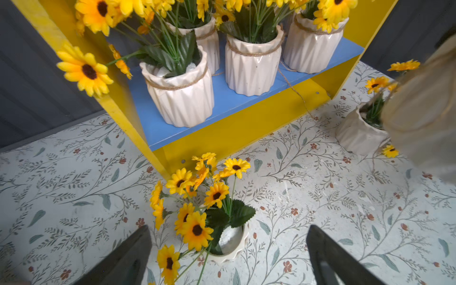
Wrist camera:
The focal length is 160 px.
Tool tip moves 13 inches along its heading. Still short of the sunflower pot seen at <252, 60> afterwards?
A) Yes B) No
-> B
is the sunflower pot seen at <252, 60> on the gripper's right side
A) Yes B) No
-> A
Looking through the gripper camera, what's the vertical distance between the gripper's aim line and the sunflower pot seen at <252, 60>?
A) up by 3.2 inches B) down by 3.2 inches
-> A
